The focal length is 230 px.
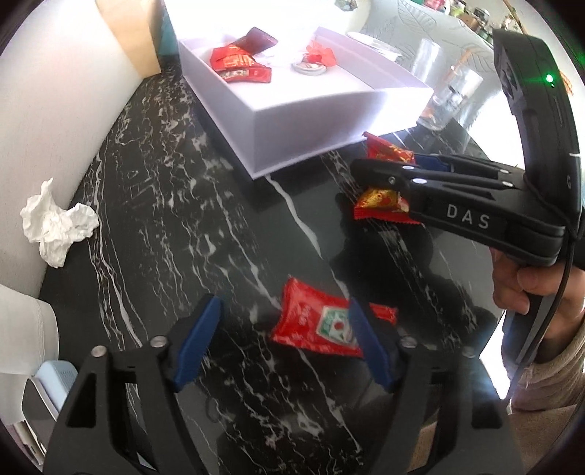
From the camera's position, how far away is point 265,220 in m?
0.151

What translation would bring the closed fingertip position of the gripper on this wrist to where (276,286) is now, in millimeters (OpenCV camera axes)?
(-5, -4, 3)

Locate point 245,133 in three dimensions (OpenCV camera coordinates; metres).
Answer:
(-0.026, -0.067, 0.136)

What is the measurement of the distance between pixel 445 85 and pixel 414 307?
0.788 ft

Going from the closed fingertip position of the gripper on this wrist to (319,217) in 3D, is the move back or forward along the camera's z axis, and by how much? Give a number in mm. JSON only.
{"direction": "forward", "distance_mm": 25}

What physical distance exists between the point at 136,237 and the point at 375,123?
0.227m

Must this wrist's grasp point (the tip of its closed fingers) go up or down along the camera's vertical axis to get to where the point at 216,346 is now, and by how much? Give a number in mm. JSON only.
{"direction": "down", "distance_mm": 30}

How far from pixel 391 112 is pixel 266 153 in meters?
0.137

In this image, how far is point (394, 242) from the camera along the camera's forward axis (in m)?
0.153

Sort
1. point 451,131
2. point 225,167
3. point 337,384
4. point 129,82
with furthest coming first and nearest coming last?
point 451,131 > point 129,82 > point 225,167 > point 337,384

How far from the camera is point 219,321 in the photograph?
0.121 meters

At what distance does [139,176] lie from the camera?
15.7 cm

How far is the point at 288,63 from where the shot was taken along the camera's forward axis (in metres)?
0.253

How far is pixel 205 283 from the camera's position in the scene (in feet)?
0.424

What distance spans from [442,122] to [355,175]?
0.196 m

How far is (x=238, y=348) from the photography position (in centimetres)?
11.5

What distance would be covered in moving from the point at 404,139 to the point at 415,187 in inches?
6.58

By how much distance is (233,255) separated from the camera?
0.138 meters

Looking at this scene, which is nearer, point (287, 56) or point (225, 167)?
point (225, 167)

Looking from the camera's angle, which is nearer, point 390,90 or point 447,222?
point 447,222

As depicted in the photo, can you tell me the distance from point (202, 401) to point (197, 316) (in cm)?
6.5

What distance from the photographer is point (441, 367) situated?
5.4 centimetres

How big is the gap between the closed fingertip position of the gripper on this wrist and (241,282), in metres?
0.027

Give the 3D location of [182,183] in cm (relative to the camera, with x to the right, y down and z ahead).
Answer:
(-7.9, -3.9, 15.7)

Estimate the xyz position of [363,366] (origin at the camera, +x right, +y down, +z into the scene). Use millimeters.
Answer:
(49, 82, 116)

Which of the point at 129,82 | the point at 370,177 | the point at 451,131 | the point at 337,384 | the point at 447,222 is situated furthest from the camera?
the point at 451,131

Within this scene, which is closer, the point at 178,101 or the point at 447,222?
the point at 447,222
